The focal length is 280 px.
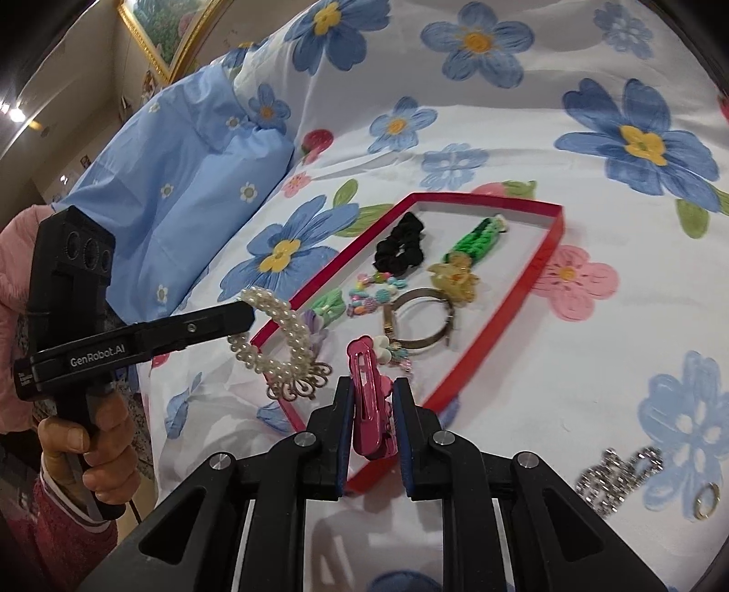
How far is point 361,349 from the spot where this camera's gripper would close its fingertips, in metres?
0.021

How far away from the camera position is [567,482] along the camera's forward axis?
0.345 feet

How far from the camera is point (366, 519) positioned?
141 millimetres

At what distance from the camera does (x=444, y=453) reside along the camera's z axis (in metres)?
0.072

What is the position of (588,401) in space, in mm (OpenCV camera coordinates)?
(134, 55, 127)

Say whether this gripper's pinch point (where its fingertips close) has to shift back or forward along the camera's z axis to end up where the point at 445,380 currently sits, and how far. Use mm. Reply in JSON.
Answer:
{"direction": "forward", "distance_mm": 29}

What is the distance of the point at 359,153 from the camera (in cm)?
49.1

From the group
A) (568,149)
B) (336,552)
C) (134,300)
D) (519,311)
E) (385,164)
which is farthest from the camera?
(134,300)

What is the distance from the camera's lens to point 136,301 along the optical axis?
54.5 centimetres

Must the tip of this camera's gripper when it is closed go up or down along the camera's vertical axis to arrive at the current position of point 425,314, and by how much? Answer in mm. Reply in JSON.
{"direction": "up", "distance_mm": 34}

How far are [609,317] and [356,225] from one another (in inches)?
13.13

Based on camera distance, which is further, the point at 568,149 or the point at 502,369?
the point at 568,149

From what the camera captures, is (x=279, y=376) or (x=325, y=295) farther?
(x=325, y=295)

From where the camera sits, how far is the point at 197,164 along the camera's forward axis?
0.627 metres

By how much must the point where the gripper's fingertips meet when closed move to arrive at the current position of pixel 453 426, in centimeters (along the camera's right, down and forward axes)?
(5.1, 3.5, 3.2)

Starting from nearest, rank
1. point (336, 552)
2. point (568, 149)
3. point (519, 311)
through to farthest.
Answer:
point (336, 552) < point (519, 311) < point (568, 149)

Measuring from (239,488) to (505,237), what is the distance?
281mm

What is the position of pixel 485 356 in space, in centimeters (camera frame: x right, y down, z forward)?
(7.9, 3.0, 18.0)

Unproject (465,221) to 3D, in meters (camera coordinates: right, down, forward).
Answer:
(0.108, -0.102, 0.292)

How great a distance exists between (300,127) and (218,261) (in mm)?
389

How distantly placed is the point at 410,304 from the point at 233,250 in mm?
460

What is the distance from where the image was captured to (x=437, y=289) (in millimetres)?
236

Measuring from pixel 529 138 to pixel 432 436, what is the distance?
16.42 inches

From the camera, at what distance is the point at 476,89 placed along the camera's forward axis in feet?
1.069

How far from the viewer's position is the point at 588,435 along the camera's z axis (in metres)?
0.115

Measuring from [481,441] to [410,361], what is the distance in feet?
0.270

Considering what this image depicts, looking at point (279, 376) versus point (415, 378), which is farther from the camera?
point (415, 378)
